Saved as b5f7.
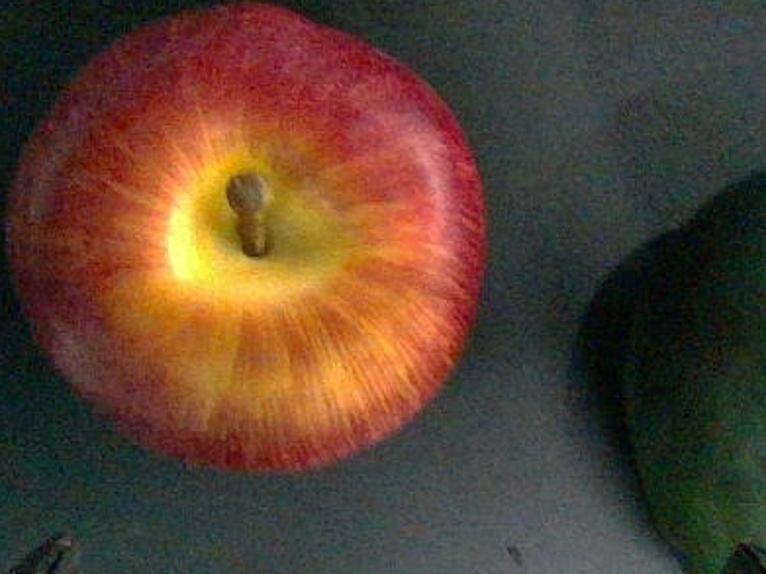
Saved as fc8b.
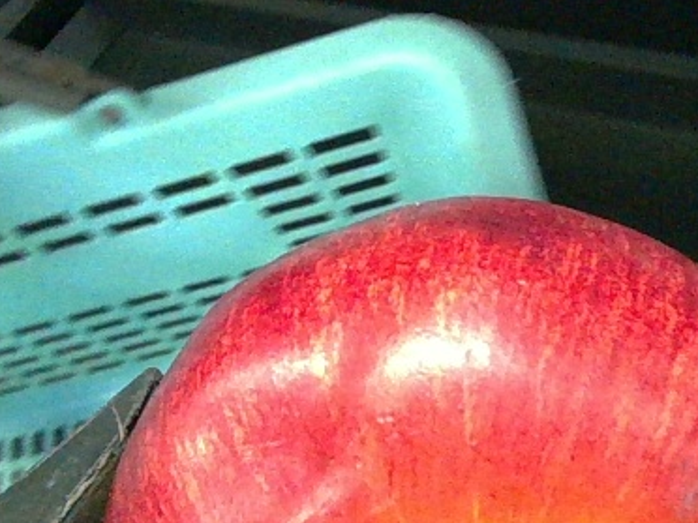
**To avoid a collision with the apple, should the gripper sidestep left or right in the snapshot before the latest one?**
Right.

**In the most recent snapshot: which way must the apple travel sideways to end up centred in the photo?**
Left.

